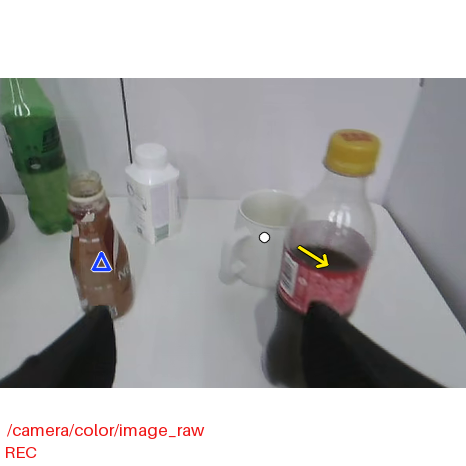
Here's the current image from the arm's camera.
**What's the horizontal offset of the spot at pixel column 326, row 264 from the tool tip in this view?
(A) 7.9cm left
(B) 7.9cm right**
B

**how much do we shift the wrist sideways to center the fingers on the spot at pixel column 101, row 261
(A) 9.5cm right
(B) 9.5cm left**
B

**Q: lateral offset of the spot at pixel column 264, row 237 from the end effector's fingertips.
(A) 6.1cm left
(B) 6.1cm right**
B

